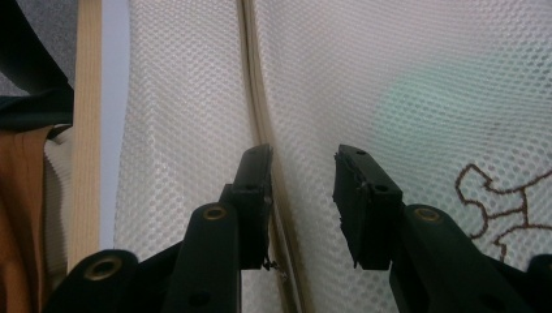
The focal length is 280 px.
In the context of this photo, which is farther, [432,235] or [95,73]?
[95,73]

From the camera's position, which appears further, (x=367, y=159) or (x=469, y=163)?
(x=469, y=163)

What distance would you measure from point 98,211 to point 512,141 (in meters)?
0.22

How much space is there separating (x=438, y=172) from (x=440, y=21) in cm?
11.1

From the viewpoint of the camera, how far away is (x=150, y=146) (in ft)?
0.53

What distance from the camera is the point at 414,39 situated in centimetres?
18.1

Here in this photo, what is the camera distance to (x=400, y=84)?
17.1 cm

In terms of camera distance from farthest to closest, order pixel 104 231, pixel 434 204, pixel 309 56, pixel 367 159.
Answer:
pixel 309 56 → pixel 104 231 → pixel 434 204 → pixel 367 159

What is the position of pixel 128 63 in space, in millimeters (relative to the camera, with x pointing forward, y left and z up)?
(178, 93, 59)

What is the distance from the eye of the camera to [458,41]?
0.585 ft

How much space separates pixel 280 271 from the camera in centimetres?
13.6

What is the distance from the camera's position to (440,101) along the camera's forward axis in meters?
0.16

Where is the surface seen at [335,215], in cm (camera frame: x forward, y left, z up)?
(14.2, -3.0, -3.0)

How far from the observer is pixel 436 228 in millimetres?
63

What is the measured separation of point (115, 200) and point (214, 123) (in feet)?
0.23

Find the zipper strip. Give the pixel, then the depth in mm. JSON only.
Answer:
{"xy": [257, 85], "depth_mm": 173}

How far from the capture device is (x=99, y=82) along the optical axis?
0.610 ft

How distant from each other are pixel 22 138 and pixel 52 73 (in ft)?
0.63
